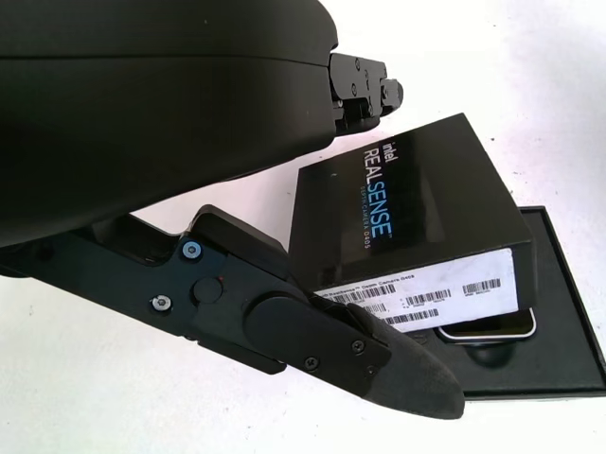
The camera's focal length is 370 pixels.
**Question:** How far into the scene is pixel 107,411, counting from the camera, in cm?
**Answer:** 21.6

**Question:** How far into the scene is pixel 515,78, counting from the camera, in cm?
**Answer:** 26.4

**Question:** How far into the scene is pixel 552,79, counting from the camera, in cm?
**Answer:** 25.9

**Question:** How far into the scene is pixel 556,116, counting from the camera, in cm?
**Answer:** 24.9

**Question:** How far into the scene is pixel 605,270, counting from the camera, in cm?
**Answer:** 20.6

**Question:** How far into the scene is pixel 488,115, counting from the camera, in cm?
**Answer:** 25.6

